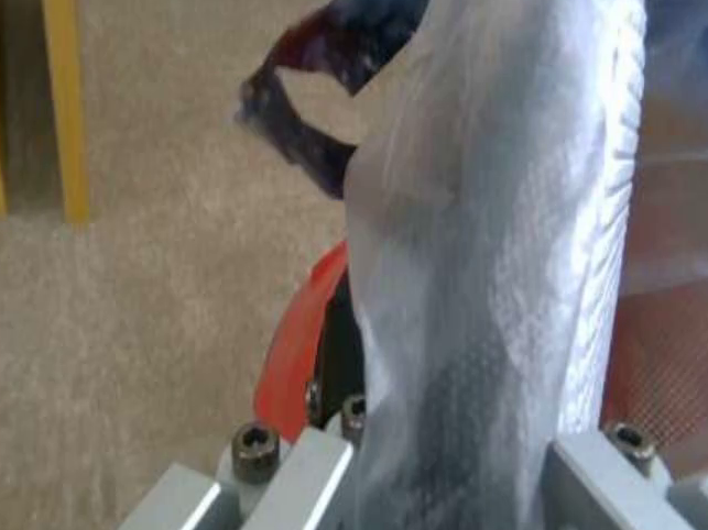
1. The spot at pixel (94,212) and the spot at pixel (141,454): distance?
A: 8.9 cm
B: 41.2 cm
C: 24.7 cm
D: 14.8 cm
C
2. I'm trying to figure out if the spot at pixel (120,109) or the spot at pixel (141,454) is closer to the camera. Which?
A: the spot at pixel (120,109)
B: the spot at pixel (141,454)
B
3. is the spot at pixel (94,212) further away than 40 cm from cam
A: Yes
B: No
A
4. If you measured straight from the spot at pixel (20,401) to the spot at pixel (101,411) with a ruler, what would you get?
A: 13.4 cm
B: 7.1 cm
B
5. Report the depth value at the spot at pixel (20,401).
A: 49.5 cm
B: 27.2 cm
A
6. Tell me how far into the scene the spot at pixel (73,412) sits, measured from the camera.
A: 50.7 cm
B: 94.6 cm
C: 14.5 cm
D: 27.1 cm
A
